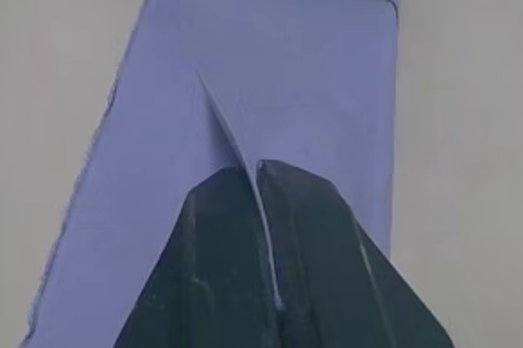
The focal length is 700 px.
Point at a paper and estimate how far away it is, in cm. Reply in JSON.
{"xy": [264, 40], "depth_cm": 11.7}
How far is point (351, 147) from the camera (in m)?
0.107
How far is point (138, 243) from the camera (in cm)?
10.0
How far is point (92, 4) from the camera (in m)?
0.123
